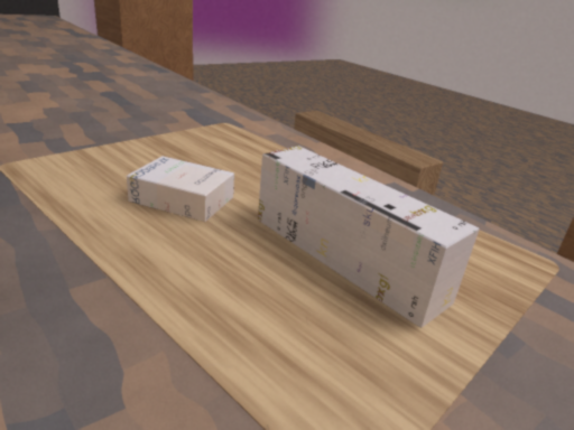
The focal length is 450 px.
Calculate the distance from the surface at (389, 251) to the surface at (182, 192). roughly 0.16m
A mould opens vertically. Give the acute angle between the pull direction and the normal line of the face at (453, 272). roughly 90 degrees
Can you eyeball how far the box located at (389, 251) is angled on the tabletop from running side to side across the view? roughly 48 degrees
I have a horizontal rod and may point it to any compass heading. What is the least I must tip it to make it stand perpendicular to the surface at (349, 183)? roughly 90 degrees
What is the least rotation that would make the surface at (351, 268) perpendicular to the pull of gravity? roughly 90 degrees
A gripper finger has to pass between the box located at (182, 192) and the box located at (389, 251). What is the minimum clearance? roughly 0.03m
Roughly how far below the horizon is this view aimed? roughly 28 degrees
